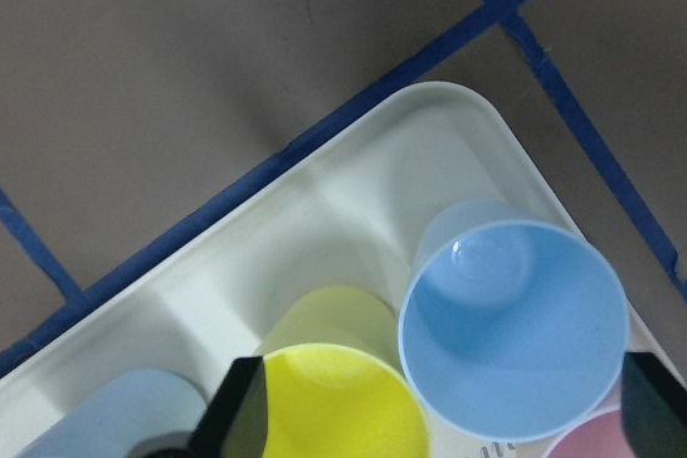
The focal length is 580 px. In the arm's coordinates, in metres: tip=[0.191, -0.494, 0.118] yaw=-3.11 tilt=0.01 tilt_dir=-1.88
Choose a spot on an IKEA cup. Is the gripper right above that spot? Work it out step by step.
IKEA cup: at (512, 331)
Spot straight below the gripper: (422, 256)
Gap right in the picture ≈ 0.037 m
Gap up in the picture ≈ -0.028 m
Picture right, in the arm's axes = (cos(yaw), sin(yaw)) = (cos(-3.11), sin(-3.11)) = (-1.000, -0.032)
Picture up, in the arm's axes = (-sin(yaw), cos(yaw)) = (0.032, -1.000)
Move = gap right × picture right + gap up × picture up = 0.037 × (-1.000, -0.032) + (-0.028) × (0.032, -1.000) = (-0.038, 0.027) m
Target = tip + move = (0.191, -0.494) + (-0.038, 0.027) = (0.153, -0.467) m
Length of the move = √((-0.038)² + 0.027²) = 0.047 m
Lined up (within 0.02 m)? 0.047 ≥ 0.02, so no
